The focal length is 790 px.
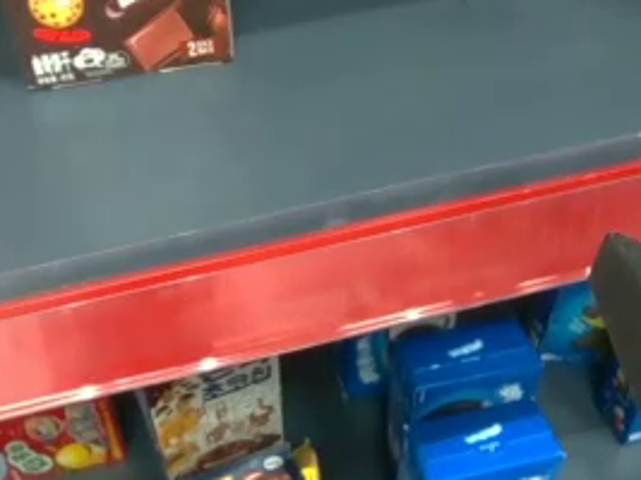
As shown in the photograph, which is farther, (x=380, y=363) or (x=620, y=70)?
(x=380, y=363)

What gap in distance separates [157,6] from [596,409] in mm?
551

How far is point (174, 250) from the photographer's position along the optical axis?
26.8cm

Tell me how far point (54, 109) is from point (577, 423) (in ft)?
1.788

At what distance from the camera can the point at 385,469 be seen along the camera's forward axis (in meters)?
0.654

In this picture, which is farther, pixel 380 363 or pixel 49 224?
pixel 380 363

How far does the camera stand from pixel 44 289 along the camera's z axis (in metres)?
0.256

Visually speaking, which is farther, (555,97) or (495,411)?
(495,411)

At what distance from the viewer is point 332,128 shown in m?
0.315

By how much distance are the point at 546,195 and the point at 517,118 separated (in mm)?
40

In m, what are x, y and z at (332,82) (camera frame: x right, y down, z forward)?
(0.004, -0.066, 0.339)

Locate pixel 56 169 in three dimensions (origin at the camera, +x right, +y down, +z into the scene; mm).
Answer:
(-101, -27, 295)

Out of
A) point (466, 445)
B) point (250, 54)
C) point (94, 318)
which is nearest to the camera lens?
point (94, 318)

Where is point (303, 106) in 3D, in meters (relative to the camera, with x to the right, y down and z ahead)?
(-0.008, -0.054, 0.326)

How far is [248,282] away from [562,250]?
12.0cm

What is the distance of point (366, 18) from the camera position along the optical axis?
1.238ft

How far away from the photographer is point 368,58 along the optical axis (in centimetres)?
35.2

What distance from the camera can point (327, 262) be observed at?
274mm

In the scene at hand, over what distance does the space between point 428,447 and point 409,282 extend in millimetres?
282

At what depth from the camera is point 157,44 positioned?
1.090 ft

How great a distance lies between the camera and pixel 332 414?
2.237ft

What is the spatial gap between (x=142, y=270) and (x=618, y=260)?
178 millimetres

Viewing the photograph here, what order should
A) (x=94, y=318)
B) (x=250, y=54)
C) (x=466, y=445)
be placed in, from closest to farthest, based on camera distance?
1. (x=94, y=318)
2. (x=250, y=54)
3. (x=466, y=445)
